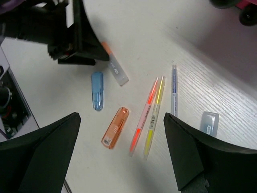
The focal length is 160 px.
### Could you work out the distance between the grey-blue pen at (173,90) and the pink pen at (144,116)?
7.0 cm

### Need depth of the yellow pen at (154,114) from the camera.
28.0 cm

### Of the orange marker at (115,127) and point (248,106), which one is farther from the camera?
the orange marker at (115,127)

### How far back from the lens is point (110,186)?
30.0 cm

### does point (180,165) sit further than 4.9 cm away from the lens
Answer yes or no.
yes

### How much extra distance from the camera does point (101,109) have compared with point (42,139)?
25.5 cm

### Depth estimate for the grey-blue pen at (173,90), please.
27.5 cm

